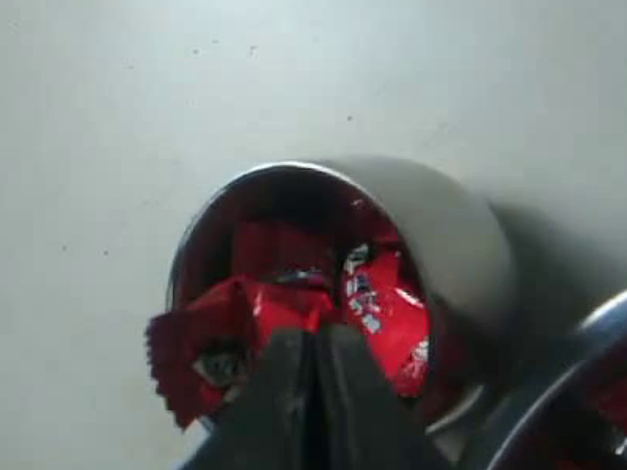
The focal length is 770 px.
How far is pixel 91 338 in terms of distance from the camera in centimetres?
29.8

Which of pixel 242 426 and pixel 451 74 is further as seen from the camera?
pixel 451 74

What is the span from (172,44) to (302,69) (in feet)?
0.188

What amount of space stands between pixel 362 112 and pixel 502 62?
1.80 inches

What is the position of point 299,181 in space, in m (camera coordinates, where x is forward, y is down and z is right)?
(0.178, -0.012, -0.003)

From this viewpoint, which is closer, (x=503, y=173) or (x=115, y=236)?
(x=503, y=173)

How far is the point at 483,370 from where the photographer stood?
178 millimetres

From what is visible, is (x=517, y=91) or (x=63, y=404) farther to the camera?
(x=63, y=404)

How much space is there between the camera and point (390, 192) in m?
0.157

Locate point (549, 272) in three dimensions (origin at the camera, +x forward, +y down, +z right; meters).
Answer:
(0.212, 0.010, 0.064)

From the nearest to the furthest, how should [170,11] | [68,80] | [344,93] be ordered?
1. [344,93]
2. [170,11]
3. [68,80]

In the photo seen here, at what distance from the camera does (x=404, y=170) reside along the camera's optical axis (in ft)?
0.603

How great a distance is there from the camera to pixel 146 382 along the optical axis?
284 millimetres

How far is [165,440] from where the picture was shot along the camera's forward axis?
28.0cm

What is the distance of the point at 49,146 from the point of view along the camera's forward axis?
0.309 metres

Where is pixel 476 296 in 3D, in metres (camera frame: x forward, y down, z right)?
(0.165, 0.013, 0.034)

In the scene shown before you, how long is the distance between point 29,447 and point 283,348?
0.793 feet

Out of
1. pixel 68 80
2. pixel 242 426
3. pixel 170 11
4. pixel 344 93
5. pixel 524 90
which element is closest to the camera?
pixel 242 426

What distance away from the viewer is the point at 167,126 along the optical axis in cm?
27.9

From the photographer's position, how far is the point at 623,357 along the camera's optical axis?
17.5 cm

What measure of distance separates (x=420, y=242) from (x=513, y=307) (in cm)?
5.1

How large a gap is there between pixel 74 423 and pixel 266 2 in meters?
0.173

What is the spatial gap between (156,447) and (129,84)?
0.433 ft
